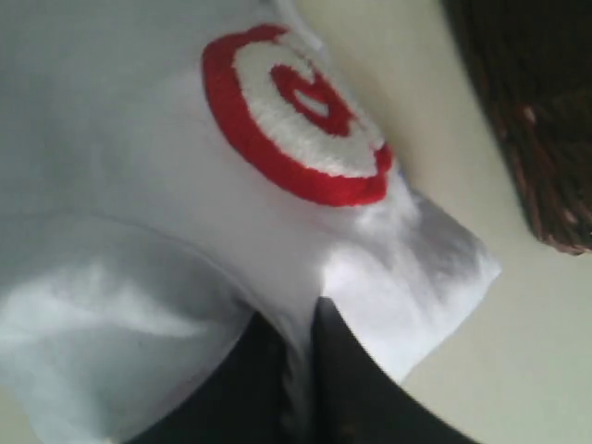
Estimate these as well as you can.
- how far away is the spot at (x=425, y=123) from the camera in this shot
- around 32.9 centimeters
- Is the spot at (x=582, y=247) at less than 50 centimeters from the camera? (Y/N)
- Y
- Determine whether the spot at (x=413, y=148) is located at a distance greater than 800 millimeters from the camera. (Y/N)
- N
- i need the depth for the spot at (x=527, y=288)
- around 36.2 centimeters
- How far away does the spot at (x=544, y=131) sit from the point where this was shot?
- around 29.8 centimeters
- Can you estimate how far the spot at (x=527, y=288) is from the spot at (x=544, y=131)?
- around 13.2 centimeters
